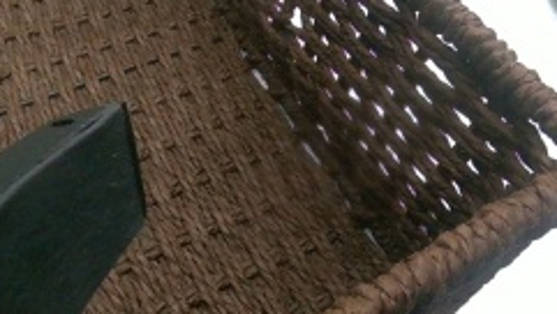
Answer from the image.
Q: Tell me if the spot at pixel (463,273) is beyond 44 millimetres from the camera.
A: Yep.
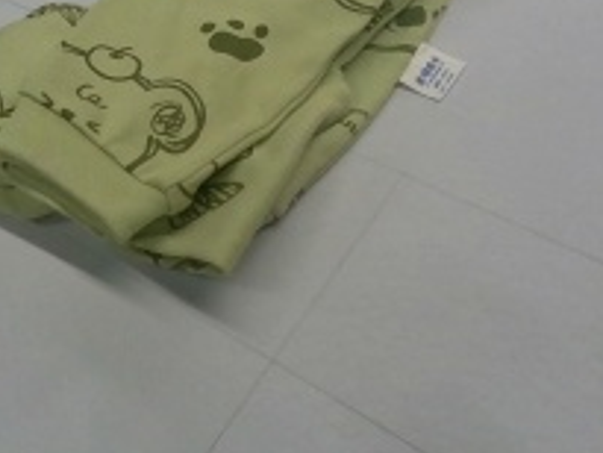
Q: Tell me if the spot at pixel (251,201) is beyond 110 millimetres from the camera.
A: Yep.
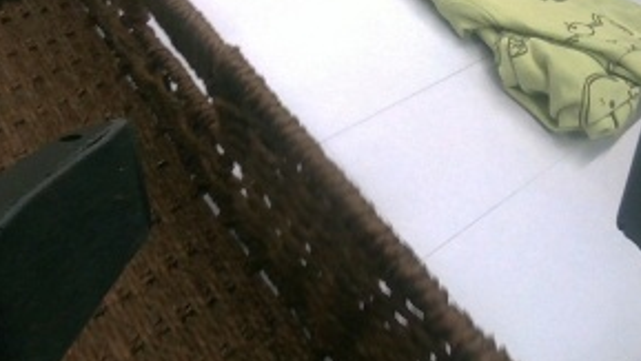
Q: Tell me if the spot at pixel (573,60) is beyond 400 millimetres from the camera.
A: Nope.
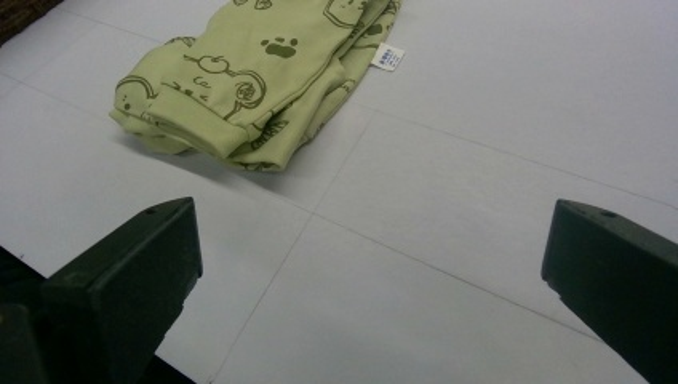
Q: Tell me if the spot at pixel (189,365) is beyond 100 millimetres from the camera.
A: Yep.
